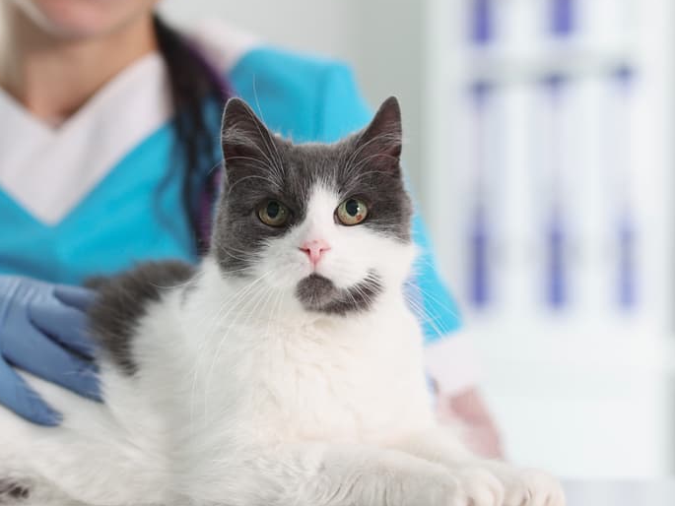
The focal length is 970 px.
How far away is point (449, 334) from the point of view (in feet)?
4.37

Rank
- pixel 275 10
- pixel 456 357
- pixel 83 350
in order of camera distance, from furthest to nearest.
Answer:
pixel 275 10, pixel 456 357, pixel 83 350

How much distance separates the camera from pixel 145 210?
4.67 ft

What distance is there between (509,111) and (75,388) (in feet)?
7.53

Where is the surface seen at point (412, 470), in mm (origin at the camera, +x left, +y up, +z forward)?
(-65, -189, 844)

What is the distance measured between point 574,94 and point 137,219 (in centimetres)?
190

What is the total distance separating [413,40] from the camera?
3816 mm

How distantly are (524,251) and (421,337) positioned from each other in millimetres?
2148

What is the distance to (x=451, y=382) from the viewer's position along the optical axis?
132 centimetres

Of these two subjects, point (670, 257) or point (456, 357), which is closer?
point (456, 357)

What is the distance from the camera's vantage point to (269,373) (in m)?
0.91

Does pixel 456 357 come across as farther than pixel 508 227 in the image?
No

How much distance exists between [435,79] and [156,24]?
5.80ft

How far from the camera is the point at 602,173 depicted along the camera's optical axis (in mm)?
2906

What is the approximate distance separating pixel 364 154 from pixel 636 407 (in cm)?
209

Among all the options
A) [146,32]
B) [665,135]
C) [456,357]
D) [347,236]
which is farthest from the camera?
[665,135]

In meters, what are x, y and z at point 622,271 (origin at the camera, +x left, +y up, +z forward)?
(-0.84, -0.05, 2.88)

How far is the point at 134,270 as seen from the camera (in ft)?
3.65

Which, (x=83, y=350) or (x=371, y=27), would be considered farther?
(x=371, y=27)

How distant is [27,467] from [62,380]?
11 centimetres

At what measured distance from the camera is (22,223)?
1.39 metres

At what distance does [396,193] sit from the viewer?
936mm

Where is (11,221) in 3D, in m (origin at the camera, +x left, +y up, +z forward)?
(0.47, 0.04, 1.40)
